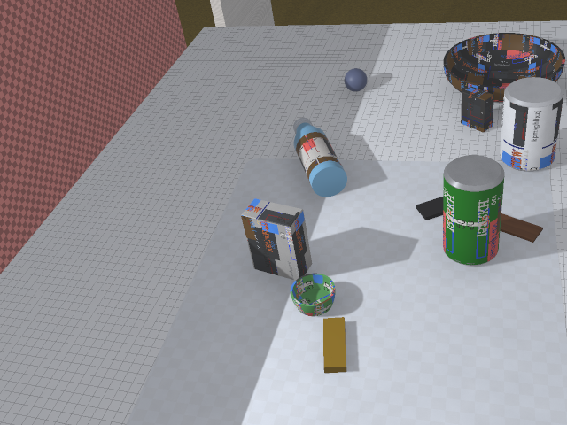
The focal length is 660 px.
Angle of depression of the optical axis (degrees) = 39
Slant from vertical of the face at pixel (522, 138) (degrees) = 0
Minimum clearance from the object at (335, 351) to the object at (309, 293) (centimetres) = 1.1
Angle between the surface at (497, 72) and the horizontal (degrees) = 2
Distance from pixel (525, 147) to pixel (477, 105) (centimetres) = 12.4
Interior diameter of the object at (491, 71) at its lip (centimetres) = 17.8
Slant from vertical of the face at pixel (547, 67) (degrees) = 49
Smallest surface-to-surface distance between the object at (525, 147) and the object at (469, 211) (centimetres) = 13.9
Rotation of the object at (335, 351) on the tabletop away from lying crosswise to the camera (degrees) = 87
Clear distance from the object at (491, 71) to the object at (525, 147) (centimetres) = 7.3
